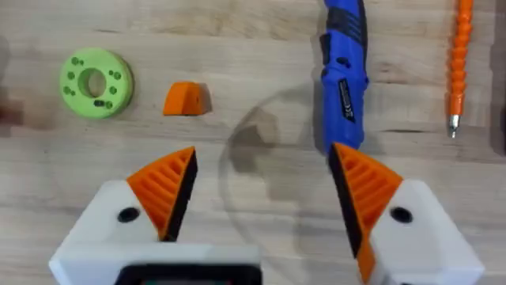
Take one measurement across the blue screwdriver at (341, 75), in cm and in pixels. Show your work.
Actual size ~ 5.0 cm
Edges: (321, 76), (366, 75)
Size in the image = sqrt((366 - 321)**2 + (76 - 75)**2) = 45 px
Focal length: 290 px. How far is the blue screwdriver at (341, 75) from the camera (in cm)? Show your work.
Distance from the camera = focal length * actual size / size in the image = 290 * 5.0 / 45 = 32.2 cm
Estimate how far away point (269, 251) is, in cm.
39.0
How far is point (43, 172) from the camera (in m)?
0.399
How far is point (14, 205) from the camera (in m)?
0.405
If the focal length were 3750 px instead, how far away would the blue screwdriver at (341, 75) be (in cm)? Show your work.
Distance from the camera = focal length * actual size / size in the image = 3750 * 5.0 / 45 = 416.7 cm
